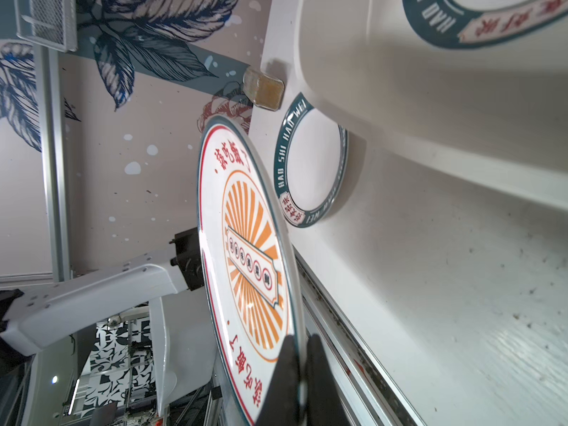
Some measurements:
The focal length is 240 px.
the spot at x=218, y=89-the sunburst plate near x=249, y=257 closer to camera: The sunburst plate near x=249, y=257.
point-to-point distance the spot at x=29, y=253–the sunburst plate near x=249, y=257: 27.8 inches.
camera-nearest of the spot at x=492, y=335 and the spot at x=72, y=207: The spot at x=492, y=335.
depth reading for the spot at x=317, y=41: 7.7 inches.
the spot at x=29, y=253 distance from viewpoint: 23.2 inches.
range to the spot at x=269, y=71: 19.4 inches.
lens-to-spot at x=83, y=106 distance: 20.4 inches.
